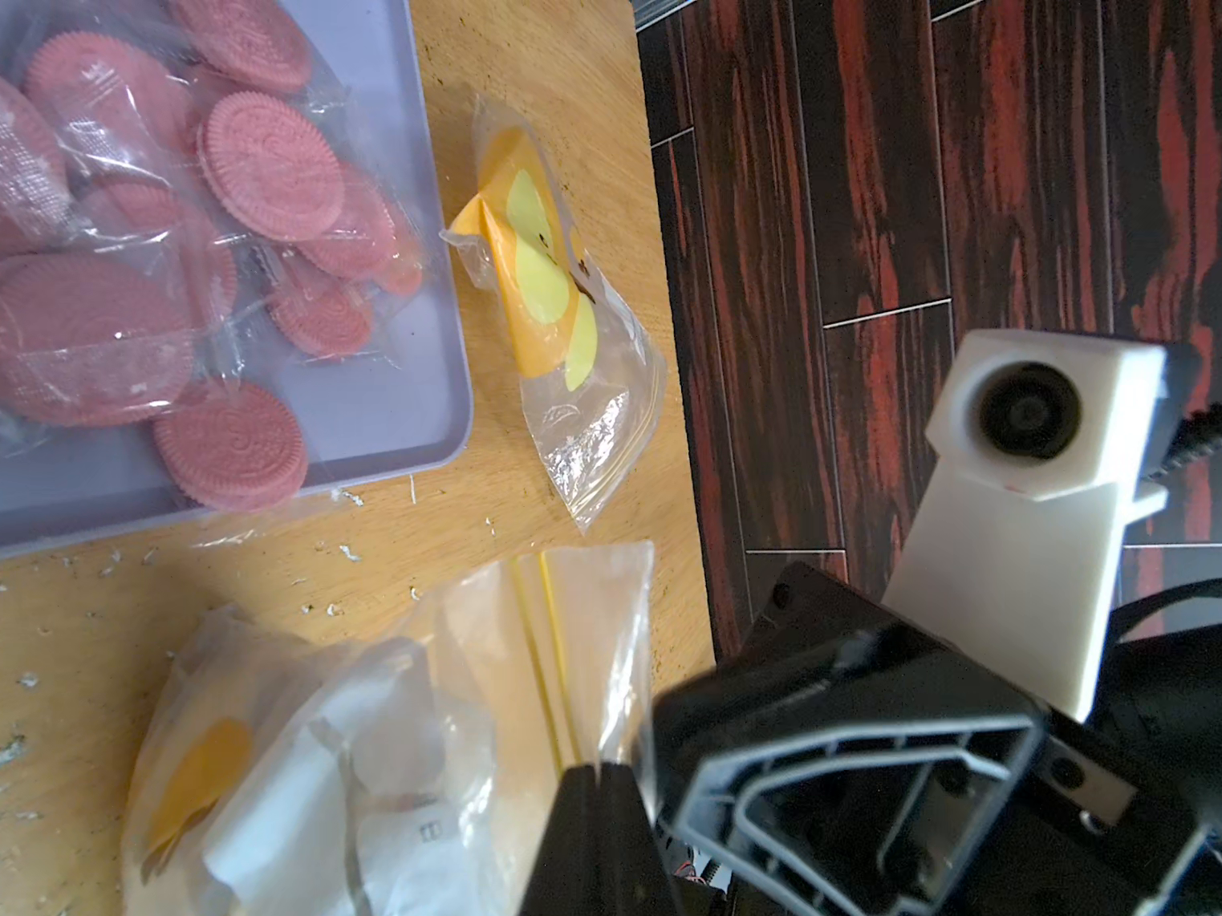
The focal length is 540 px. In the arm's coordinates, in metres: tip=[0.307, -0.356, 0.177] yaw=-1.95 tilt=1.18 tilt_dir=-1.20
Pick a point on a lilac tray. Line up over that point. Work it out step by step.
Lilac tray: pixel (95, 492)
Spot straight below the gripper: (167, 717)
Error right in the image ≈ -0.025 m
Error up in the image ≈ 0.062 m
Image right, in the arm's axes = (cos(yaw), sin(yaw)) = (cos(-1.95), sin(-1.95)) = (-0.370, -0.929)
Image up, in the arm's axes = (-sin(yaw), cos(yaw)) = (0.929, -0.370)
Move = error right × image right + error up × image up = -0.025 × (-0.370, -0.929) + 0.062 × (0.929, -0.370) = (0.067, 0.000) m
New position = tip + move = (0.307, -0.356) + (0.067, 0.000) = (0.374, -0.356) m
Length of the move = √(0.067² + 0.000²) = 0.067 m
Already lined up (within 0.02 m)? 0.067 ≥ 0.02, so no
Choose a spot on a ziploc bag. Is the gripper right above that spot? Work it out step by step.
Ziploc bag: pixel (586, 355)
Spot straight below the gripper: (167, 717)
Error right in the image ≈ 0.154 m
Error up in the image ≈ 0.160 m
Image right, in the arm's axes = (cos(yaw), sin(yaw)) = (cos(-1.95), sin(-1.95)) = (-0.370, -0.929)
Image up, in the arm's axes = (-sin(yaw), cos(yaw)) = (0.929, -0.370)
Move = error right × image right + error up × image up = 0.154 × (-0.370, -0.929) + 0.160 × (0.929, -0.370) = (0.092, -0.202) m
New position = tip + move = (0.307, -0.356) + (0.092, -0.202) = (0.399, -0.558) m
Length of the move = √(0.092² + (-0.202)²) = 0.222 m
Lined up (within 0.02 m)? 0.222 ≥ 0.02, so no
